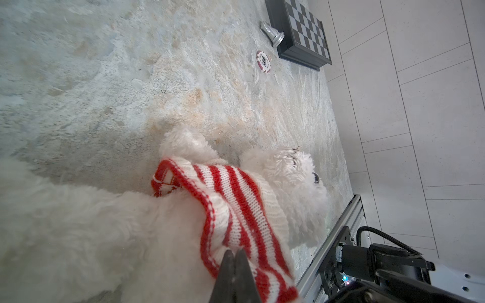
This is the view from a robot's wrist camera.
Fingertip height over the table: 0.10 meters
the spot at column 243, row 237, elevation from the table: 0.10 meters
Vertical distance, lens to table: 0.18 meters
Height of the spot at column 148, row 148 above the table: 0.00 meters
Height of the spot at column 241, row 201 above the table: 0.09 meters
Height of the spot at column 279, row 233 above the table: 0.10 meters
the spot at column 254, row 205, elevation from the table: 0.09 meters
